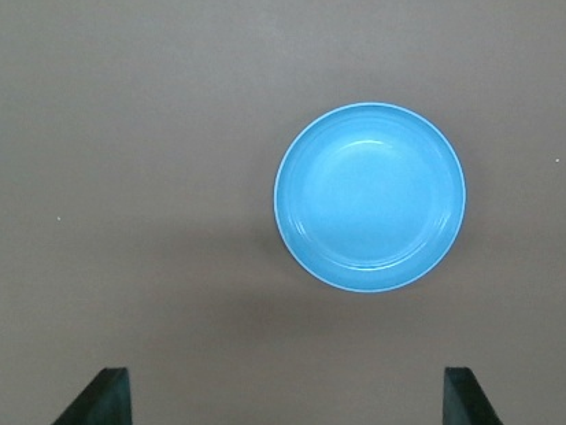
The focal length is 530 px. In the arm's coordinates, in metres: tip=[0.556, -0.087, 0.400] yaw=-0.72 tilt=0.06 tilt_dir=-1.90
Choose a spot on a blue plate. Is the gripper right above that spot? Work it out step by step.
Blue plate: pixel (370, 193)
Going straight down, the gripper lands at: (304, 185)
Offset right in the picture ≈ 0.070 m
Offset up in the picture ≈ -0.012 m
Picture right, in the arm's axes = (cos(yaw), sin(yaw)) = (cos(-0.72), sin(-0.72)) = (0.752, -0.659)
Picture up, in the arm's axes = (-sin(yaw), cos(yaw)) = (0.659, 0.752)
Move = offset right * picture right + offset up * picture up = 0.070 * (0.752, -0.659) + (-0.012) * (0.659, 0.752) = (0.045, -0.055) m
Target = tip + move = (0.556, -0.087) + (0.045, -0.055) = (0.601, -0.142) m
Length of the move = sqrt(0.045^2 + (-0.055)^2) = 0.071 m
Lined up (within 0.02 m)? 0.071 >= 0.02, so no
